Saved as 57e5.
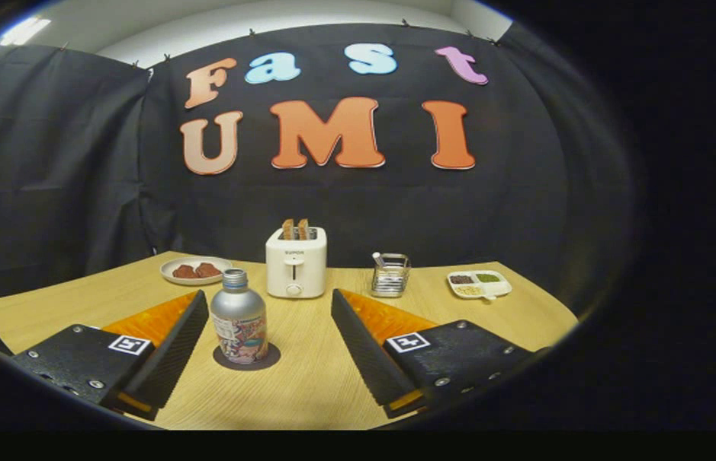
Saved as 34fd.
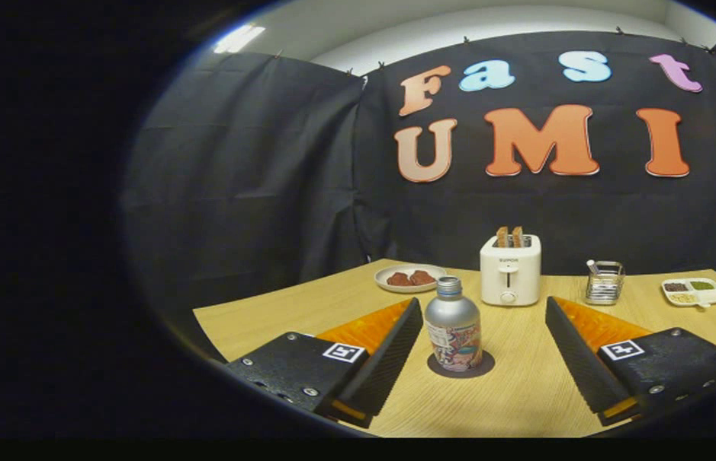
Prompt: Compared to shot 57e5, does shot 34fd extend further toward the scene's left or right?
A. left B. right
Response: A. left

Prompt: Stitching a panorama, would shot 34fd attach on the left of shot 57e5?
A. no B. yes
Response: B. yes

